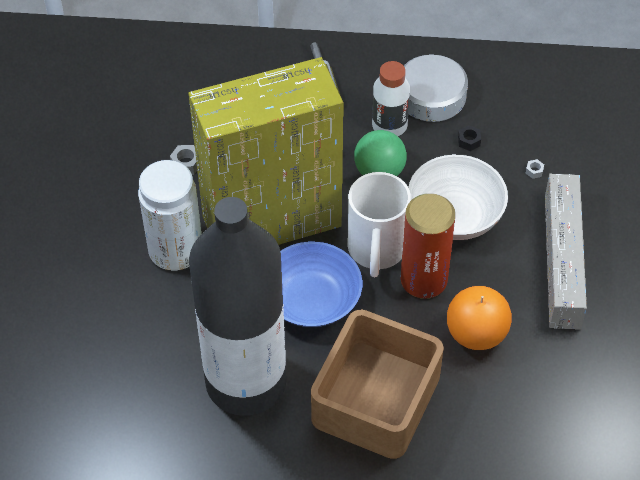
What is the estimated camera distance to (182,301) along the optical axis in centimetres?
166.6

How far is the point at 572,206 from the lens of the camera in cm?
168.3

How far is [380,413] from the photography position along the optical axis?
1.58 metres

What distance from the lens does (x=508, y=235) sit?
171.6cm

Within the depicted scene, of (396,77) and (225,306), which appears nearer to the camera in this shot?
(225,306)

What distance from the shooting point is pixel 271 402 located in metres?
1.58

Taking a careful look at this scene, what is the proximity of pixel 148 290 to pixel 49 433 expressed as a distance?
203 mm

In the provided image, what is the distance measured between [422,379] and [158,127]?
494 millimetres

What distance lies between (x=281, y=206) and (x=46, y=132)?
34.2 centimetres

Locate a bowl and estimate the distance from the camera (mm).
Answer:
(465, 191), 1745 mm

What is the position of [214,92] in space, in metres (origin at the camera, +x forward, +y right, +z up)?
(1.549, -0.110, 0.154)

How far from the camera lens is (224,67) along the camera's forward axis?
186.5 centimetres

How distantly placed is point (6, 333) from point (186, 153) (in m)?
0.31

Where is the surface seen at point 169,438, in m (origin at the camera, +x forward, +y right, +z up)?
(1.568, -0.159, -0.209)

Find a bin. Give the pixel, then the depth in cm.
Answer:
(376,383), 160.1 cm

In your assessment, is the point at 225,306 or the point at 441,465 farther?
the point at 441,465

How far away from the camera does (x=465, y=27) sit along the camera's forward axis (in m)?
2.95

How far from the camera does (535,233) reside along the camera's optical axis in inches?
67.62

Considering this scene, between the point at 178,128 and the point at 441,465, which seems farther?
the point at 178,128
